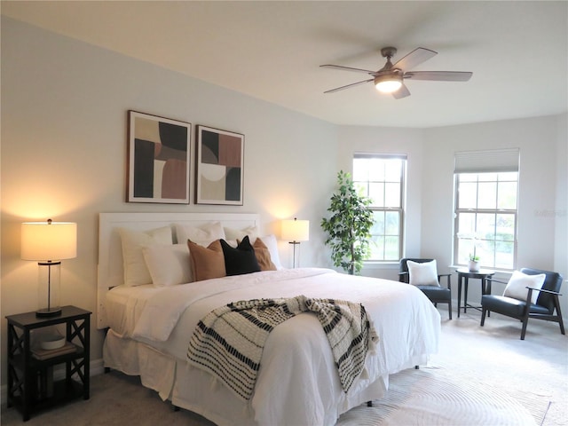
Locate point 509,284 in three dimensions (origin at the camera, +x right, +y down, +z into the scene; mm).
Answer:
(2782, 880, 4738)

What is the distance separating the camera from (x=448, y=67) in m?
3.48

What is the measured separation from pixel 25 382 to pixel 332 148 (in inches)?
183

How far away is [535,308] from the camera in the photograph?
14.4 feet

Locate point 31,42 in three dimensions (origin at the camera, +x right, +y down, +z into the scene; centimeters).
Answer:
(-186, -126, 283)

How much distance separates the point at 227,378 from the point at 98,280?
161cm

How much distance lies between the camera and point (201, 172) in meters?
4.04

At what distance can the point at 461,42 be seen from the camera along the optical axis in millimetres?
2967

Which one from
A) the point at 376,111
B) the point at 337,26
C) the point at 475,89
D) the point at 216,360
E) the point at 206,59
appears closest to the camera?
the point at 216,360

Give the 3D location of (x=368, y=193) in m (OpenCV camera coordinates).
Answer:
(1.34, -0.32, 6.10)

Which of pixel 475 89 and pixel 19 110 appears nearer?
pixel 19 110

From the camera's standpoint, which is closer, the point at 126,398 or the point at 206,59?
the point at 126,398

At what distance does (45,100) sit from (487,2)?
316cm

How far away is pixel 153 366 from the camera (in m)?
2.82

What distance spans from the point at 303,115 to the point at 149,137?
2.42 meters

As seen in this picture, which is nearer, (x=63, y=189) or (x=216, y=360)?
(x=216, y=360)

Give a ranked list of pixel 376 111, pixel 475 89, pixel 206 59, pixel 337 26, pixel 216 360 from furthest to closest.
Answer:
pixel 376 111, pixel 475 89, pixel 206 59, pixel 337 26, pixel 216 360

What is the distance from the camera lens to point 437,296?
483cm

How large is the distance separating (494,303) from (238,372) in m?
3.65

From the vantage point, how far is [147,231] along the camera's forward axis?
11.5ft

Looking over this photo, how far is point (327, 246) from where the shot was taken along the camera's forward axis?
5.84 metres

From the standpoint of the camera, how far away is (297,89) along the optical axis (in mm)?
4223

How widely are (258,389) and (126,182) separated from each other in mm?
2235
